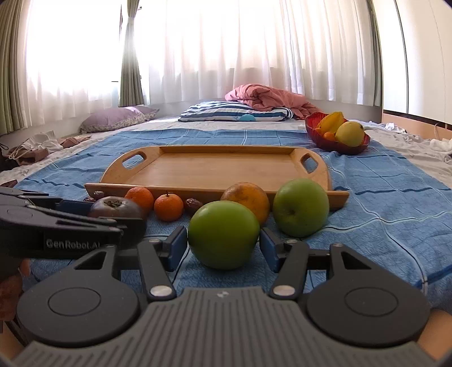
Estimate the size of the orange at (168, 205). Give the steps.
Real size ≈ 3.2 cm
Edge pixels: (166, 221), (170, 193)
Size in pixels = sqrt((170 - 166)^2 + (221 - 193)^2) = 28 px
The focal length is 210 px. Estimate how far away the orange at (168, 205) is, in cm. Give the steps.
Depth = focal length * real size / size in pixels = 210 * 3.2 / 28 = 24.0 cm
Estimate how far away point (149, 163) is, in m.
0.423
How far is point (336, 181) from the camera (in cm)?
30.7
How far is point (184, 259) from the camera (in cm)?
16.8
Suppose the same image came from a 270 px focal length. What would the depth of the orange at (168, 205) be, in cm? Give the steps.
Depth = focal length * real size / size in pixels = 270 * 3.2 / 28 = 30.9 cm
